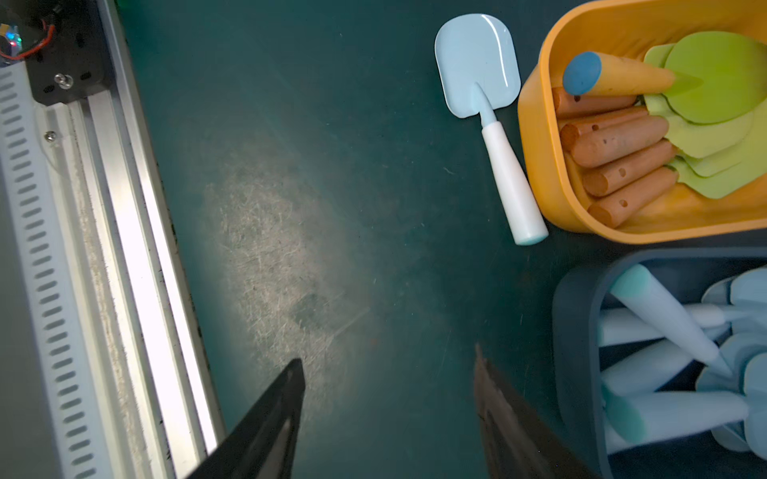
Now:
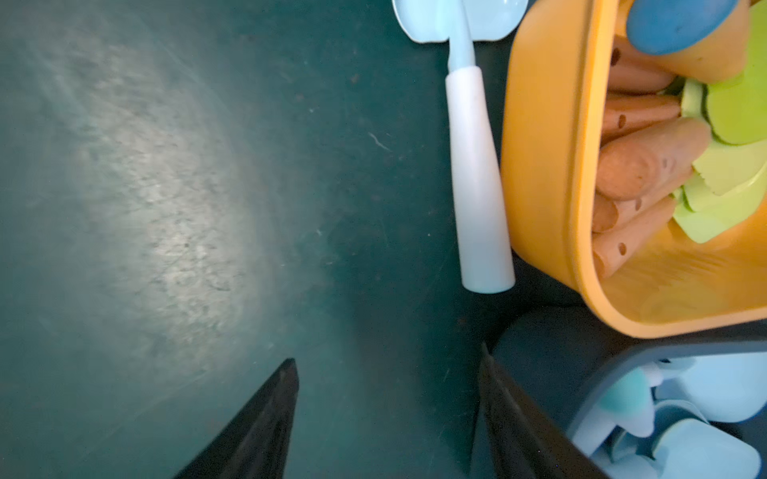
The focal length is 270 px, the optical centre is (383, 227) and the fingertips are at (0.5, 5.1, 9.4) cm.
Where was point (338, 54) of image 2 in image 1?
[423, 133]
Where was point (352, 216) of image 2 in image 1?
[440, 214]
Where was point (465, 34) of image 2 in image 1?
[488, 107]
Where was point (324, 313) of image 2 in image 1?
[431, 273]
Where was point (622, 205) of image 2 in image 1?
[608, 174]
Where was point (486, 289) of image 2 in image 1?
[530, 241]
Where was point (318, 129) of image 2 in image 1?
[416, 170]
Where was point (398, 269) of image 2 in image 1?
[473, 242]
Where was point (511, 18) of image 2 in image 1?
[512, 92]
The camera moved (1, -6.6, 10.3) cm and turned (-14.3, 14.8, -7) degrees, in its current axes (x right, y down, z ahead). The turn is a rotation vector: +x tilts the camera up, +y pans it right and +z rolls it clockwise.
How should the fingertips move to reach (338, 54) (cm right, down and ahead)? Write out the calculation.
Match in image 1: (423, 133)
Lens distortion: small
Corrected for the turn = (423, 133) rotated by (14.3, -14.8, 7) degrees = (370, 52)
Disparity in x = 370 − 338 = 32 px
Pixels from centre = 370 − 383 = -13 px
Depth = (focal length × move right − pixels from centre × move ahead) ÷ disparity = (270 × 1 − (-13) × 10.3) ÷ 32 = (270 − (-133.9)) ÷ 32 = 403.9 ÷ 32 = 12.6 cm
Right of the camera ≈ -2.1 cm
Down from the camera ≈ -7.5 cm
From the fingertips = (right, down, depth) − fingertips = (-2.1, -7.5, 12.6) − (0.5, 5.1, 9.4) = (-2.6, -12.6, 3.2) cm
If I closed now, would that point be between the fingertips? no
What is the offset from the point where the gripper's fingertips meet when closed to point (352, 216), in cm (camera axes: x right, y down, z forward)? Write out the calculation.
Match in image 1: (440, 214)
Lens distortion: small
Corrected for the turn = (440, 214) rotated by (14.3, -14.8, 7) degrees = (376, 148)
Disparity in y = 148 − 216 = -68 px
Pixels from centre = 148 − 227 = -79 px
Depth = (focal length × move down − pixels from centre × move ahead) ÷ disparity = (270 × (-6.6) − (-79) × 10.3) ÷ (-68) = (-1782 − (-813.7)) ÷ (-68) = -968.3 ÷ (-68) = 14.2 cm
Right of the camera = (x − centre x) × depth ÷ focal length = (352 − 383) × 14.2 ÷ 270 = -1.6 cm
Down from the camera = (y − centre y) × depth ÷ focal length = (216 − 227) × 14.2 ÷ 270 = -0.6 cm
From the fingertips = (right, down, depth) − fingertips = (-1.6, -0.6, 14.2) − (0.5, 5.1, 9.4) = (-2.1, -5.7, 4.8) cm
If I closed now, would that point be between the fingertips? no
